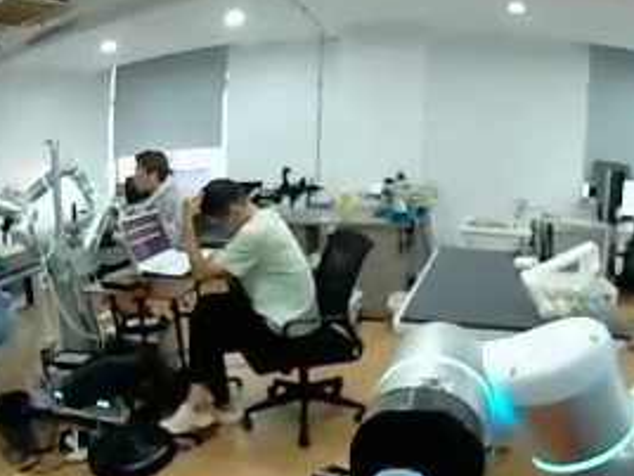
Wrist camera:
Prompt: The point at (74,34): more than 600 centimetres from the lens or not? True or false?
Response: False

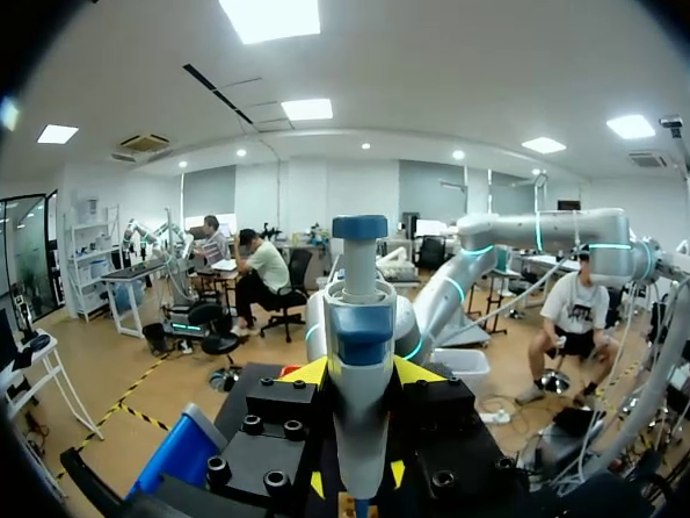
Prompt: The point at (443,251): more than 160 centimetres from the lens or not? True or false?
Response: True

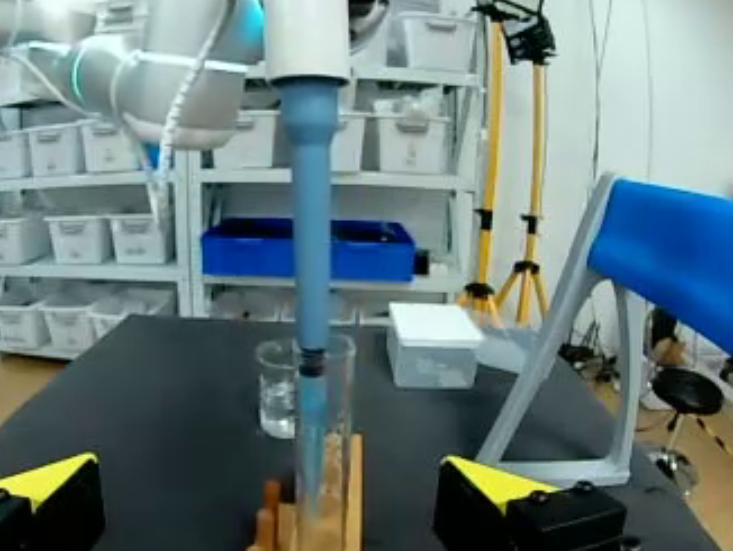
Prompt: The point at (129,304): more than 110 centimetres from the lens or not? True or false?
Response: True

